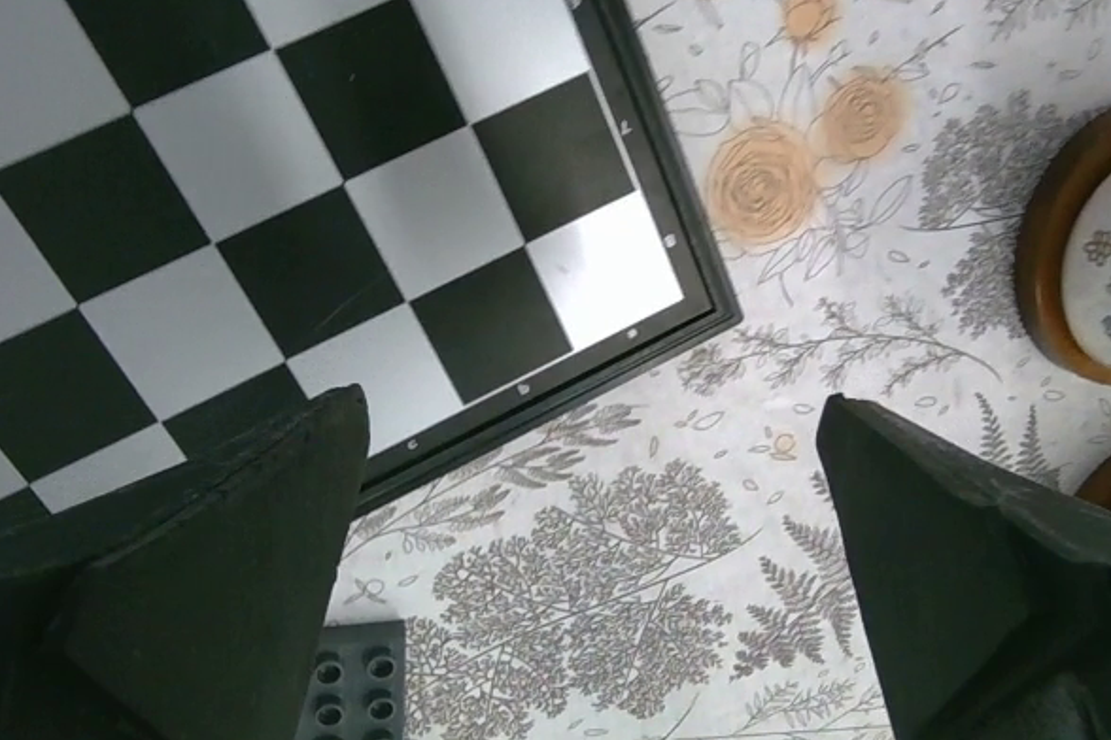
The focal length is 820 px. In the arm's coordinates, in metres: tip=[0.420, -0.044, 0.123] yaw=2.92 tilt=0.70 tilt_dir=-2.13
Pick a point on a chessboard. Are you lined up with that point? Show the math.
Chessboard: at (240, 151)
Spot straight below the gripper: (520, 317)
Gap right in the image ≈ -0.069 m
Gap up in the image ≈ 0.047 m
Image right, in the arm's axes = (cos(yaw), sin(yaw)) = (cos(2.92), sin(2.92)) = (-0.976, 0.220)
Image up, in the arm's axes = (-sin(yaw), cos(yaw)) = (-0.220, -0.976)
Move = gap right · image right + gap up · image up = -0.069 · (-0.976, 0.220) + 0.047 · (-0.220, -0.976) = (0.057, -0.061) m
New position = tip + move = (0.420, -0.044) + (0.057, -0.061) = (0.477, -0.105) m
Length of the move = √(0.057² + (-0.061)²) = 0.083 m
Lined up (within 0.02 m)? 0.083 ≥ 0.02, so no
